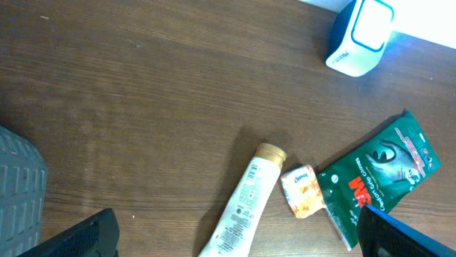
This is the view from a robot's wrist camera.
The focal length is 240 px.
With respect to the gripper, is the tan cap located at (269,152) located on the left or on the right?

right

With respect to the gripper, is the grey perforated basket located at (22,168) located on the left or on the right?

left

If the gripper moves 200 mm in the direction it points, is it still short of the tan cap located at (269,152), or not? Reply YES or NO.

YES.

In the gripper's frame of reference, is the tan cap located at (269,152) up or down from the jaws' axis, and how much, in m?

0.114 down

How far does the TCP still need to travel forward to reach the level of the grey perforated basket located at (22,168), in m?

0.116

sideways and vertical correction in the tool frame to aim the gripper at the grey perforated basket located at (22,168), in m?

0.200 to the left, then 0.054 down

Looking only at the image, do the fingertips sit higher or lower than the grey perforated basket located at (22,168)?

Lower.

